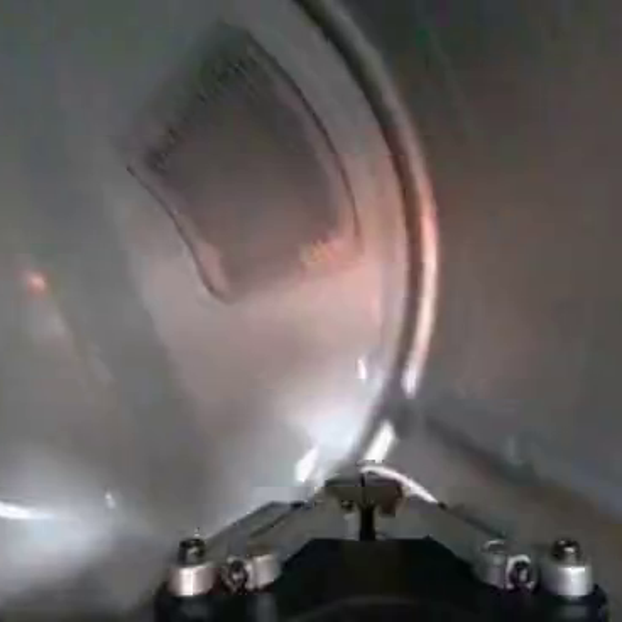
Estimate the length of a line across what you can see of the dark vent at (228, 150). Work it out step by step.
Physical size ≈ 21.7 cm
Opposite edges: (179, 76), (309, 274)
Size in the image = √((309 - 179)² + (274 - 76)²) = 237 px
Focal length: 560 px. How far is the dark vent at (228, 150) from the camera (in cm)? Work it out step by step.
Depth = focal length × physical size / size in the image = 560 × 21.7 / 237 = 51.3 cm
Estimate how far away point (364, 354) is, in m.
0.598
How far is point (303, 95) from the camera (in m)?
0.509
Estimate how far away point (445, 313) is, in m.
0.560
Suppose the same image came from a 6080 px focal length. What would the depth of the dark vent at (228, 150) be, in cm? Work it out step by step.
Depth = focal length × physical size / size in the image = 6080 × 21.7 / 237 = 556.7 cm
